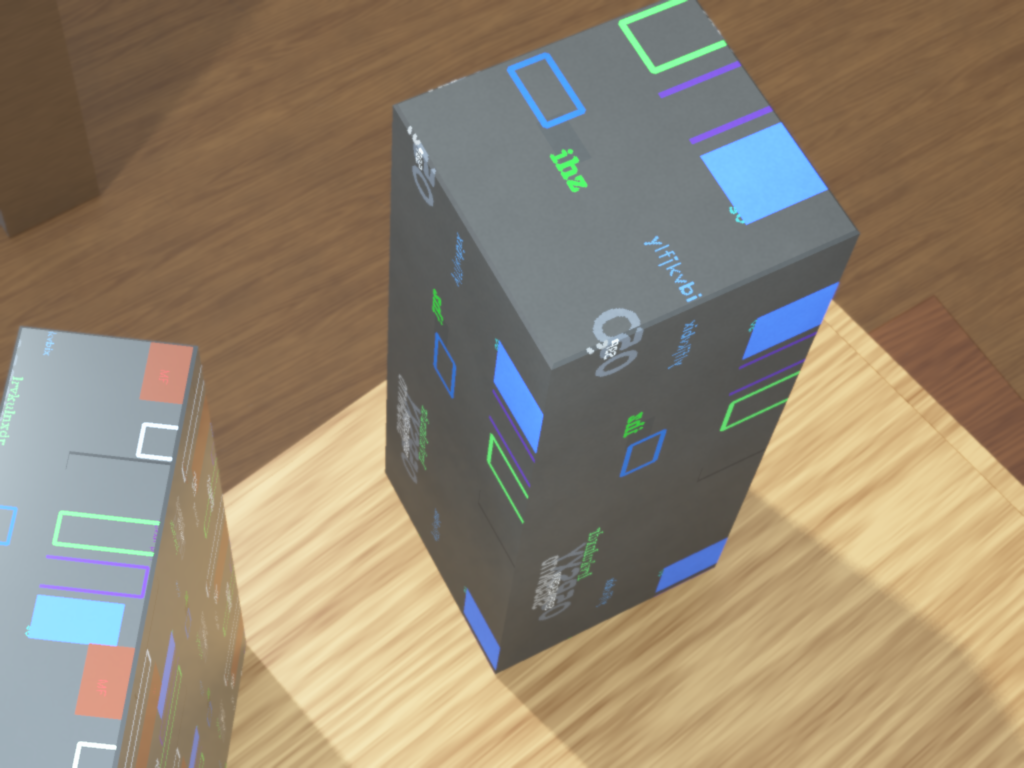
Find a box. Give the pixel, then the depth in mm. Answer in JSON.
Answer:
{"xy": [594, 318], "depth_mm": 381}

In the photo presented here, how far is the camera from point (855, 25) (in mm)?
2285

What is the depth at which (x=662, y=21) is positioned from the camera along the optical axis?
41.7 cm

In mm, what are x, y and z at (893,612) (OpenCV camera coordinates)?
(112, 67, 558)

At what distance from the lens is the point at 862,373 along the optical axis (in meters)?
0.595

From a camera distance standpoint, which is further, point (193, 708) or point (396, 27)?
point (396, 27)

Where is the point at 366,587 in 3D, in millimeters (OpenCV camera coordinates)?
(-42, 59, 551)

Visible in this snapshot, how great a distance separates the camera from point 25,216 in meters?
2.051

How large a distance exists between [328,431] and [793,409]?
143 mm

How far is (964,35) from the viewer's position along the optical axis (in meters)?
2.289

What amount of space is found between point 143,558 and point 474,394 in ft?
0.336

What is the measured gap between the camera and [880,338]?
4.156 feet

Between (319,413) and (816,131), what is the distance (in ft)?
2.221

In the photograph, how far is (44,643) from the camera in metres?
0.352

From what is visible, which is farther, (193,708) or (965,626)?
(965,626)

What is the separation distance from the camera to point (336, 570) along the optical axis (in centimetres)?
55.3

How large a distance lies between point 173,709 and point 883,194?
1.859 m

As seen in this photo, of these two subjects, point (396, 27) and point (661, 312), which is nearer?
point (661, 312)
